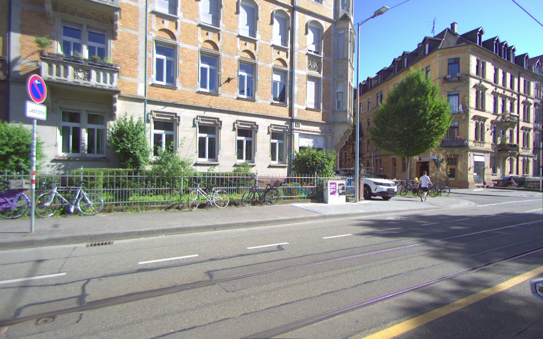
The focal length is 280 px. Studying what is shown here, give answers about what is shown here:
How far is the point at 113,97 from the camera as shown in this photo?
1328 cm

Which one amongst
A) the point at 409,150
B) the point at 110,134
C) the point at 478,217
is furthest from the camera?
the point at 409,150

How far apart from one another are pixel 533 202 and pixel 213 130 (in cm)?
1847

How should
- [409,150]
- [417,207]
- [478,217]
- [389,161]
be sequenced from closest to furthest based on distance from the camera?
[478,217], [417,207], [409,150], [389,161]

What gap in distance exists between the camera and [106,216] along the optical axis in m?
7.90

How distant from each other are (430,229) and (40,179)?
11177 mm

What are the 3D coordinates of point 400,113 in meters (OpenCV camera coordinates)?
(9.50, -4.15, 20.83)

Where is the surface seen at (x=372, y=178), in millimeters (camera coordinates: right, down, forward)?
(5482, 392, 15468)

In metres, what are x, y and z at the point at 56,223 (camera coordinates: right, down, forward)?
(-5.44, 1.24, 6.98)

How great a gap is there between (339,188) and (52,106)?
1381 cm

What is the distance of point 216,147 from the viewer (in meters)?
16.9

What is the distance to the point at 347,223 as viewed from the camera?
8266mm

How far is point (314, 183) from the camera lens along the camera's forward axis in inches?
519

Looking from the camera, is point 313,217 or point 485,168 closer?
point 313,217

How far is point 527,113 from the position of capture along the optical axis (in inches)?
1577

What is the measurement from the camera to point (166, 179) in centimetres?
1224

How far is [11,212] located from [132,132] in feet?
21.2

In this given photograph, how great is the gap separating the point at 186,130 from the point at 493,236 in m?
14.4

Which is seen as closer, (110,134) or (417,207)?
(417,207)

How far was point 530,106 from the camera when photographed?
40907mm

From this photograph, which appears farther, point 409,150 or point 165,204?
point 409,150

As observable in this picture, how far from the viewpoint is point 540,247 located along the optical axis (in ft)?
18.7

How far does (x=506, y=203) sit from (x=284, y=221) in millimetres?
12983
